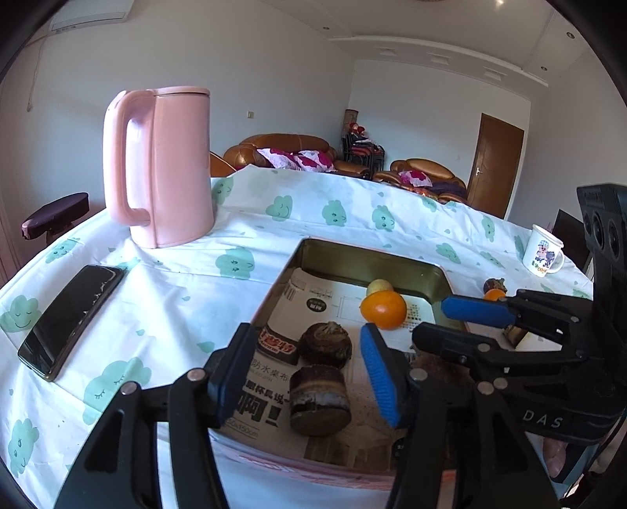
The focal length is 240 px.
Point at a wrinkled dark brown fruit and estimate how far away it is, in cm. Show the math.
Location: (325, 343)
Opposite edges: (300, 338), (351, 347)
Apparent size = √((351 − 300)² + (347 − 338)²) = 52 px
Real size ≈ 3.6 cm
Distance = focal length × real size ÷ apparent size = 240 × 3.6 ÷ 52 = 16.6 cm
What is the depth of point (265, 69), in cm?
222.8
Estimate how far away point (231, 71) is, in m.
1.91
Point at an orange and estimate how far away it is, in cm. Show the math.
Location: (384, 308)
Opposite edges: (383, 290), (383, 329)
Apparent size = 329 − 290 = 39 px
Real size ≈ 3.2 cm
Distance = focal length × real size ÷ apparent size = 240 × 3.2 ÷ 39 = 19.7 cm
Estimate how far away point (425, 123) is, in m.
3.35
